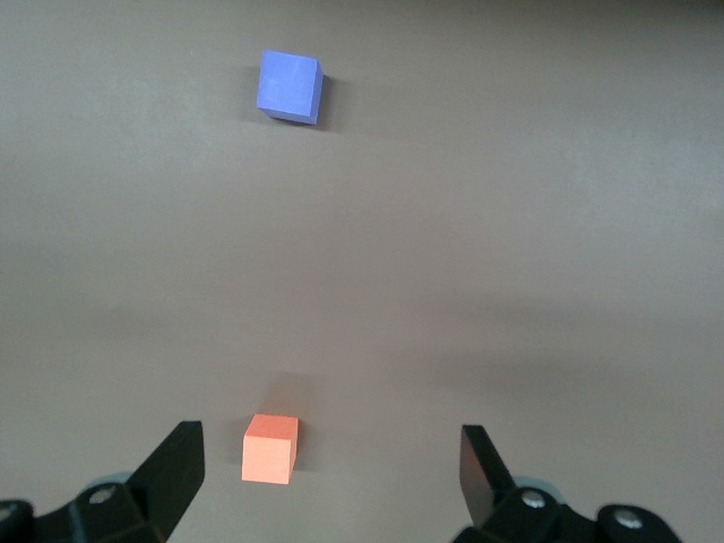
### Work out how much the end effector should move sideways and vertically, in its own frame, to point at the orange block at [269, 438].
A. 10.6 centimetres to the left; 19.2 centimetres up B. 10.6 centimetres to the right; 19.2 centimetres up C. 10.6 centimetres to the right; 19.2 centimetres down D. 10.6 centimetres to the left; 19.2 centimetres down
D. 10.6 centimetres to the left; 19.2 centimetres down

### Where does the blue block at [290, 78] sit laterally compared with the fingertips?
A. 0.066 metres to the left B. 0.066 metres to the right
A. 0.066 metres to the left

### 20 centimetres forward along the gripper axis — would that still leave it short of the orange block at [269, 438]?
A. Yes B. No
A. Yes

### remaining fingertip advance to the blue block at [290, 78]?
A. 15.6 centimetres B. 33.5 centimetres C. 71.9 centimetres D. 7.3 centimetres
B. 33.5 centimetres

